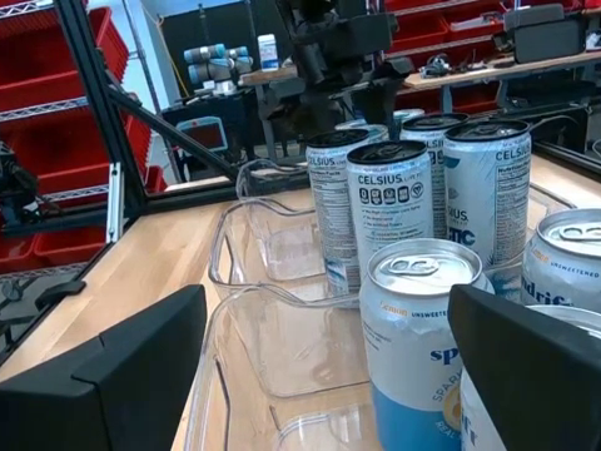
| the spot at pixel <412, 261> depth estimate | 213 mm |
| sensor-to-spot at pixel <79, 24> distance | 628 mm |
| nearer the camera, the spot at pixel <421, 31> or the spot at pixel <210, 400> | The spot at pixel <210, 400> |
